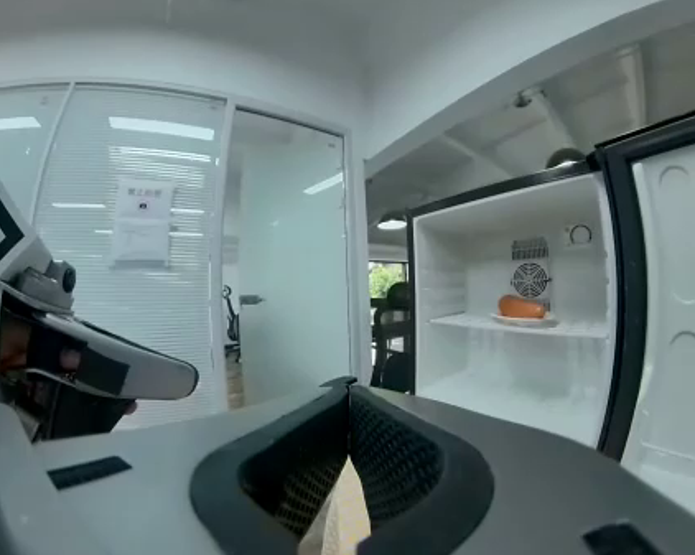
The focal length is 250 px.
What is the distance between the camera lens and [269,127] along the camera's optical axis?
1.631m

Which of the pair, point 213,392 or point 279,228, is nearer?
point 213,392

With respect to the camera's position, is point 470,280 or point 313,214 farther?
point 313,214

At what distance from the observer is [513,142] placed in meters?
3.049

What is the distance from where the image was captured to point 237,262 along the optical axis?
156.2cm

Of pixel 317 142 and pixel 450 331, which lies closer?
pixel 450 331

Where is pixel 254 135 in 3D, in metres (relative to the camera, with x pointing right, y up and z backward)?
(-0.670, 1.008, -1.580)

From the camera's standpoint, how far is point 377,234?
13.089 ft

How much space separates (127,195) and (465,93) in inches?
79.42

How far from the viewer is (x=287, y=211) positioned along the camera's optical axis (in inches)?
68.04

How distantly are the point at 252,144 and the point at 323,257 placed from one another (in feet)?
3.196

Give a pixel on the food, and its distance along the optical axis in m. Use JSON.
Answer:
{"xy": [522, 310], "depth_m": 0.408}

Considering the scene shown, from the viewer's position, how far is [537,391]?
1.480 feet

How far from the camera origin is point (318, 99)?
1.754 metres

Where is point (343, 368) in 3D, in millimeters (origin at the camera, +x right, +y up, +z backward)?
(-34, -714, -1907)

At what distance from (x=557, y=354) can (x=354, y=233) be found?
157.7 centimetres

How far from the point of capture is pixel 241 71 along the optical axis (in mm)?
1433

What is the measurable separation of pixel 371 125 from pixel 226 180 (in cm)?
132.7
